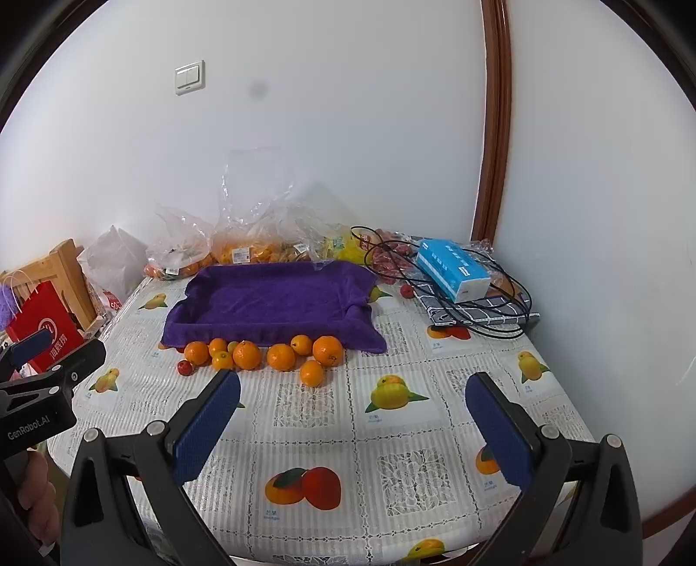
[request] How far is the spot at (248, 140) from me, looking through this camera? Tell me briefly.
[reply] It's roughly 22.0 inches from the lens.
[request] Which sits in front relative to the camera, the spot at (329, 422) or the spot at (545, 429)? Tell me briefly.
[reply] That's the spot at (545, 429).
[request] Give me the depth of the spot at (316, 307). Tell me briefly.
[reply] Looks like 19.5 inches.
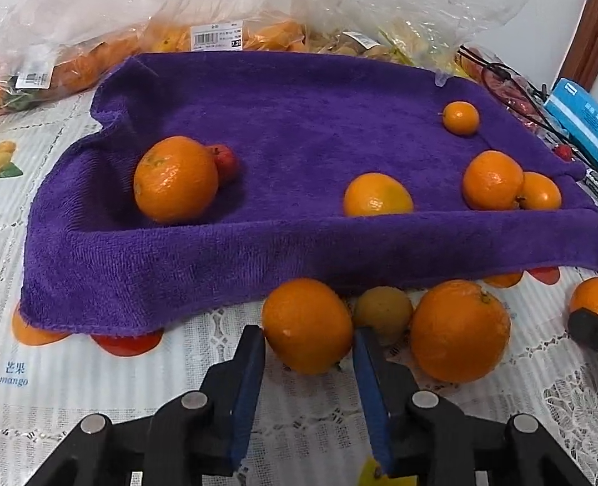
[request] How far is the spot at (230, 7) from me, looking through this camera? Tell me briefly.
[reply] It's roughly 10.6 inches from the lens.
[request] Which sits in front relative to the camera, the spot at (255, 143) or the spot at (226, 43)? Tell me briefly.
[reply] That's the spot at (255, 143).
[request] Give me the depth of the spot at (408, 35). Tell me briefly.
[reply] Looks like 10.9 inches.
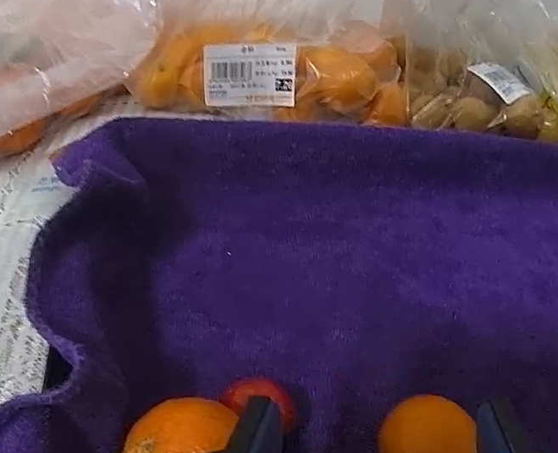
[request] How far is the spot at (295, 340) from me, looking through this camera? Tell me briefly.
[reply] It's roughly 7.6 inches from the lens.
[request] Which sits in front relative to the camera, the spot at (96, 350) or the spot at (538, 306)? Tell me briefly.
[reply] That's the spot at (96, 350).
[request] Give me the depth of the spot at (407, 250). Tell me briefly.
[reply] Looks like 9.2 inches.
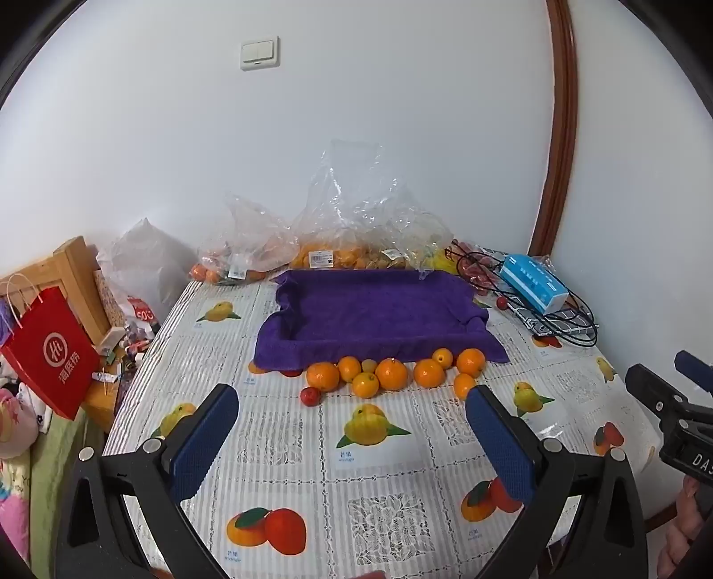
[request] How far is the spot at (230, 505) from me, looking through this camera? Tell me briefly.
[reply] It's roughly 8.3 inches from the lens.
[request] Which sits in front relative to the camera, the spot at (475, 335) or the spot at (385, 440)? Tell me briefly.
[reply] That's the spot at (385, 440).
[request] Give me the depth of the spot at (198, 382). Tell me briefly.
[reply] Looks like 13.5 inches.
